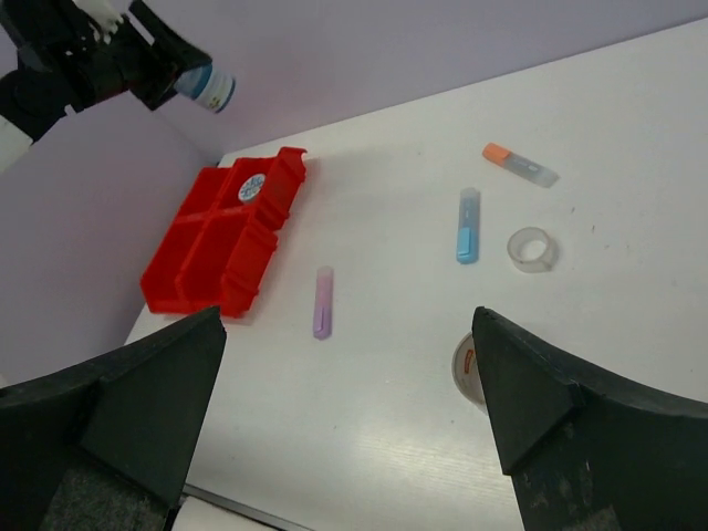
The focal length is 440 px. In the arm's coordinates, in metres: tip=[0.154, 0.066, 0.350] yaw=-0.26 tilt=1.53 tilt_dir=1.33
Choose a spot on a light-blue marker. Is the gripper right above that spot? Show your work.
Light-blue marker: at (468, 231)
Where the gripper would land: (553, 482)
Error right in the image ≈ -0.029 m
Error up in the image ≈ 0.293 m
Image right, in the arm's axes = (cos(yaw), sin(yaw)) = (cos(-0.26), sin(-0.26)) = (0.966, -0.257)
Image up, in the arm's axes = (-sin(yaw), cos(yaw)) = (0.257, 0.966)
Move = error right × image right + error up × image up = -0.029 × (0.966, -0.257) + 0.293 × (0.257, 0.966) = (0.047, 0.290) m
New position = tip + move = (0.154, 0.066) + (0.047, 0.290) = (0.201, 0.356) m
Length of the move = √(0.047² + 0.290²) = 0.294 m
Lined up (within 0.02 m)? 0.294 ≥ 0.02, so no
